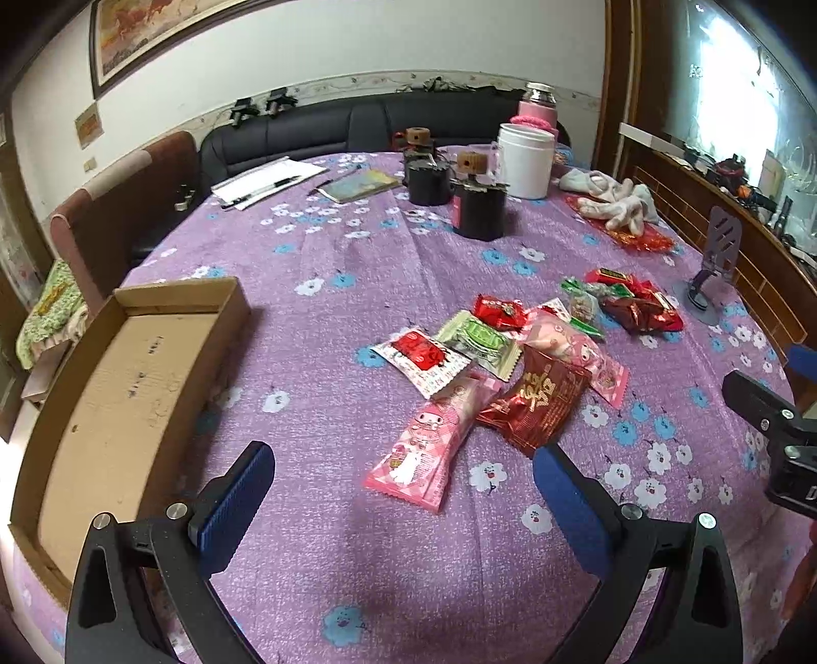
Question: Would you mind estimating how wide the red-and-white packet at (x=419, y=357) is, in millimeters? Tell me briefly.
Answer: The real width of the red-and-white packet at (x=419, y=357) is roughly 30mm.

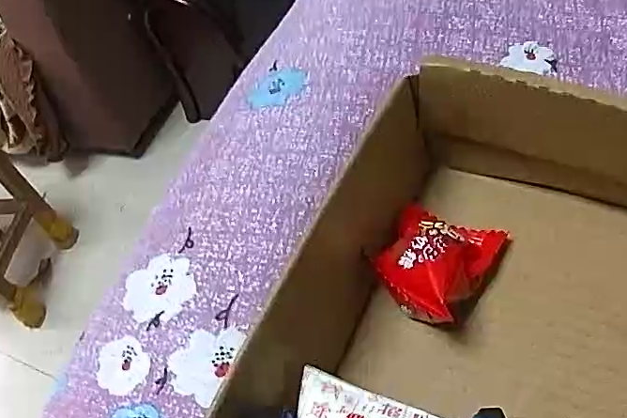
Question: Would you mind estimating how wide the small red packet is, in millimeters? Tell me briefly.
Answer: The real width of the small red packet is roughly 27mm.

